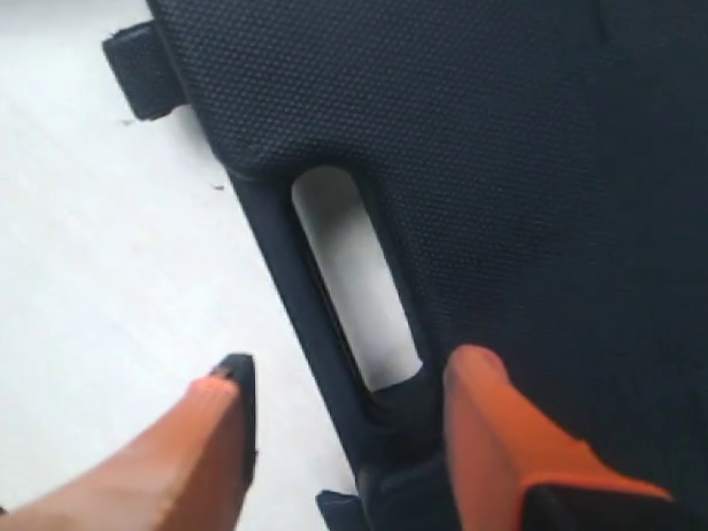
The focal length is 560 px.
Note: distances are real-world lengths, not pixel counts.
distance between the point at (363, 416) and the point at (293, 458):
9.1 cm
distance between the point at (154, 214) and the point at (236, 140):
9.0 cm
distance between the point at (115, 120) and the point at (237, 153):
8.9 cm
